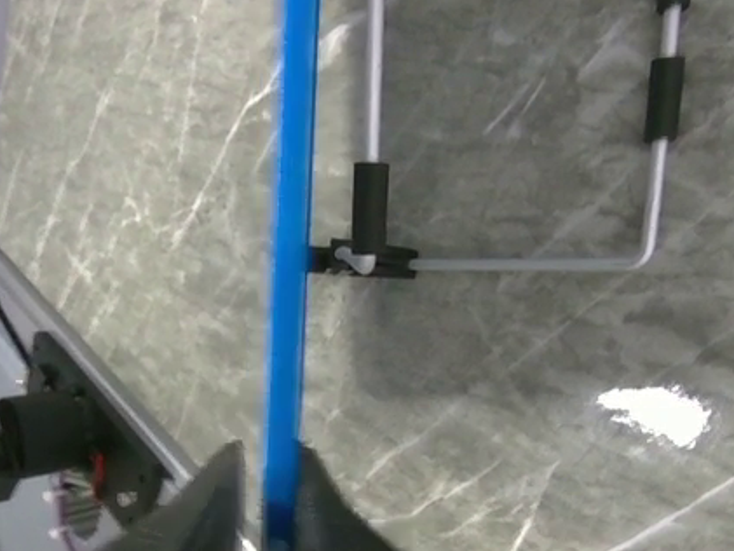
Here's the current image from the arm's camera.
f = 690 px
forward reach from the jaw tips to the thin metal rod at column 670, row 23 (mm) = 152
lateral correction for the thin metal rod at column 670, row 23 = right
